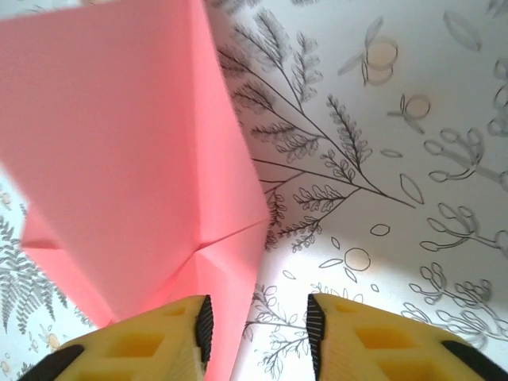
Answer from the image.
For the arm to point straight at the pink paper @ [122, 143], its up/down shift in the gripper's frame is 4.2 centimeters up.
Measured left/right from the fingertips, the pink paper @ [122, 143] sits 4.6 centimeters left.
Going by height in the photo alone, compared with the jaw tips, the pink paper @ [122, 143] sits higher.
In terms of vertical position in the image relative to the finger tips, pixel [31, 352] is further down.
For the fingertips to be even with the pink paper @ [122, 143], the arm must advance 3.2 centimeters.
